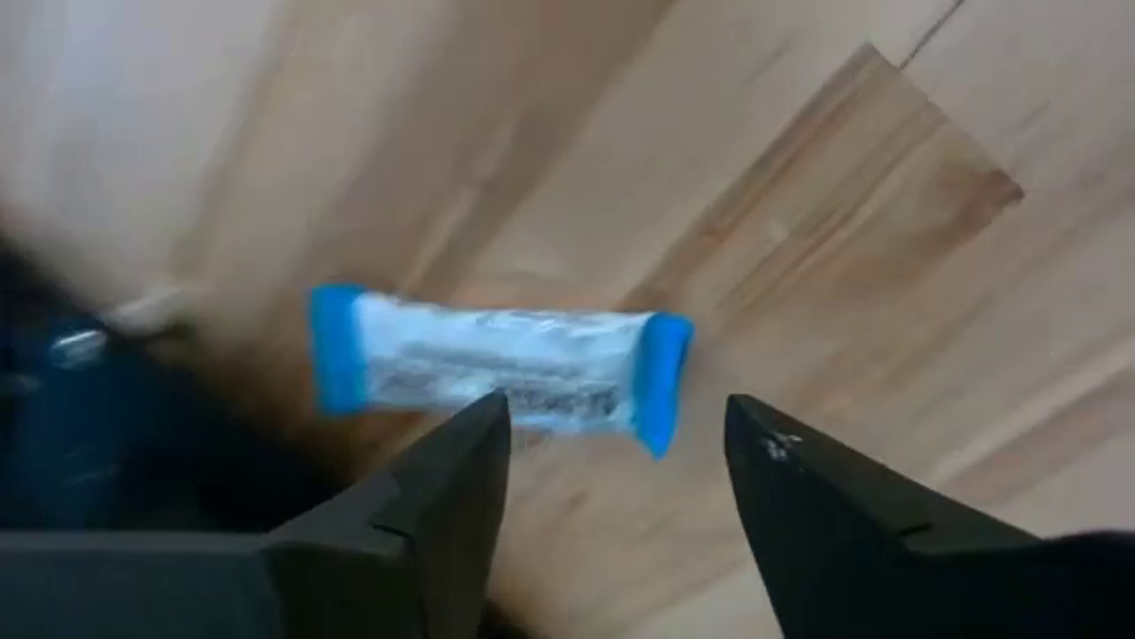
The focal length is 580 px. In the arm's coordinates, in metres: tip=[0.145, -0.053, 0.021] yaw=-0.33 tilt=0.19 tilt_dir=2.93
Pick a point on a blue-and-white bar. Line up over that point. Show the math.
Blue-and-white bar: pixel (497, 366)
Going straight down, the gripper lands at: (636, 369)
Offset right in the image ~ -0.033 m
Offset up in the image ~ -0.002 m
Image right, in the arm's axes = (cos(yaw), sin(yaw)) = (cos(-0.33), sin(-0.33)) = (0.946, -0.324)
Image up, in the arm's axes = (-sin(yaw), cos(yaw)) = (0.324, 0.946)
Move = offset right * image right + offset up * image up = -0.033 * (0.946, -0.324) + (-0.002) * (0.324, 0.946) = (-0.032, 0.009) m
New position = tip + move = (0.145, -0.053) + (-0.032, 0.009) = (0.113, -0.044) m
Distance to move = sqrt((-0.032)**2 + 0.009**2) = 0.033 m
Lined up before the move (within 0.02 m)? 0.033 >= 0.02, so no
